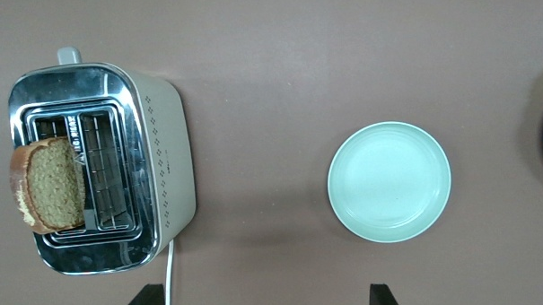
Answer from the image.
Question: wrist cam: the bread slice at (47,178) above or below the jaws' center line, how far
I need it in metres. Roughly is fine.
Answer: Up by 0.02 m.

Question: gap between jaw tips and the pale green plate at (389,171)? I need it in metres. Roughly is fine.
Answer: About 0.45 m.

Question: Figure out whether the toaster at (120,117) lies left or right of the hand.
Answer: Left.

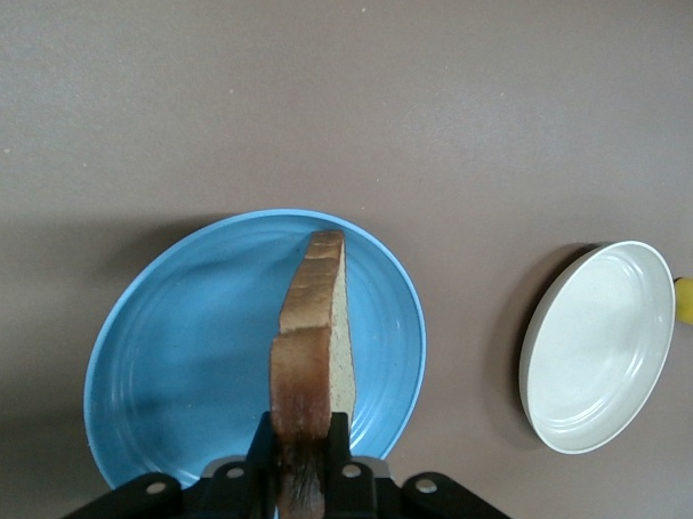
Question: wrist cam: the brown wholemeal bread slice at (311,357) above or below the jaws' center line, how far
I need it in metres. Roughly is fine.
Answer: Up by 0.04 m.

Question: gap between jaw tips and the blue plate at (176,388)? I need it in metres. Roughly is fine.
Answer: About 0.11 m.

